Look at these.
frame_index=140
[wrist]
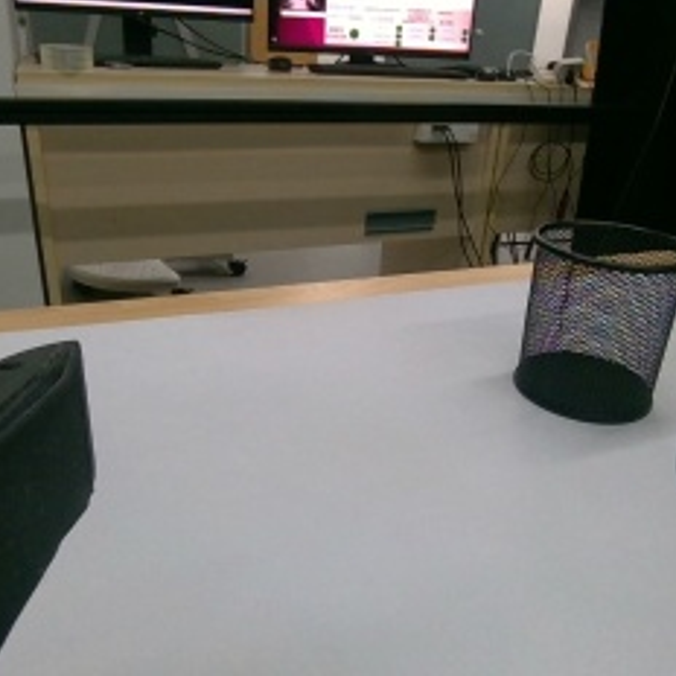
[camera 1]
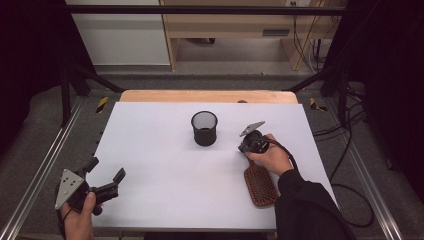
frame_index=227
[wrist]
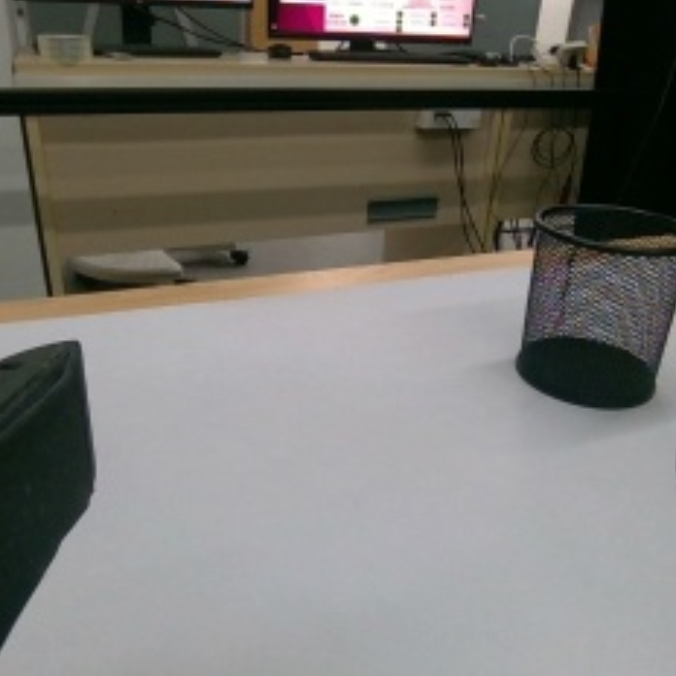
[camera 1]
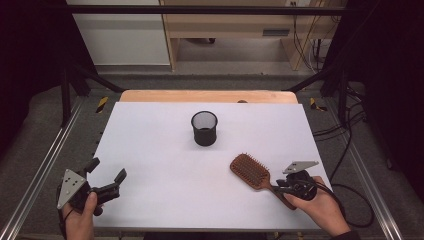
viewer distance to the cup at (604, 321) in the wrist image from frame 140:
344 mm
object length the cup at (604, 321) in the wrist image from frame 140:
128 mm
